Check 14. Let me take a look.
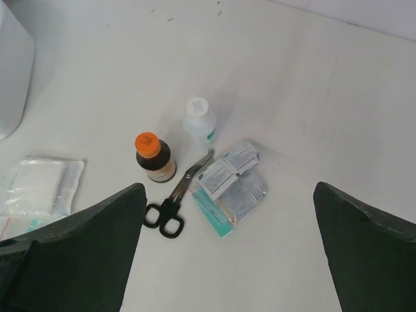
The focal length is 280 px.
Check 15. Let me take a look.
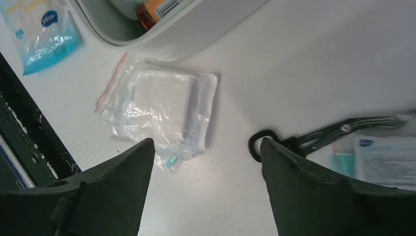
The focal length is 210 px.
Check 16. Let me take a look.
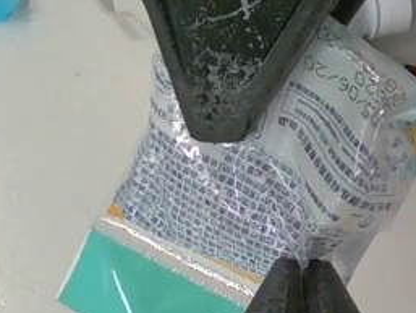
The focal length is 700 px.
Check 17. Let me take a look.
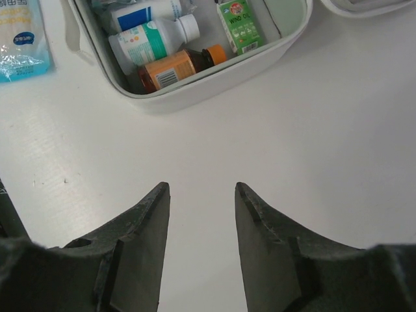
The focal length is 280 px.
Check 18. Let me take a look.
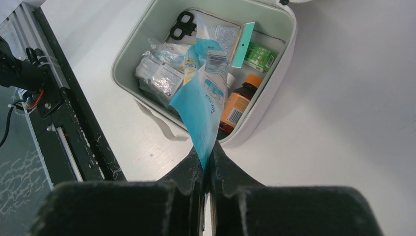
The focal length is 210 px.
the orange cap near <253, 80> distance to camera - 32.5 centimeters
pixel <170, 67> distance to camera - 37.2 centimeters
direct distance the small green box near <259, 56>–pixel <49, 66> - 51.9 centimeters
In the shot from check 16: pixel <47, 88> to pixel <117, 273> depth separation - 19.5 centimeters
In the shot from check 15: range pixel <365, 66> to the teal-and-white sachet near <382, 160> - 8.3 centimeters
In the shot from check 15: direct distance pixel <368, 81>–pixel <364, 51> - 2.7 centimeters
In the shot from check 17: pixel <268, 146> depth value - 35.9 centimeters
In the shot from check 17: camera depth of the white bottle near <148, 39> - 30.3 centimeters
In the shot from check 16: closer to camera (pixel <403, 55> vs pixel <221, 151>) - pixel <221, 151>
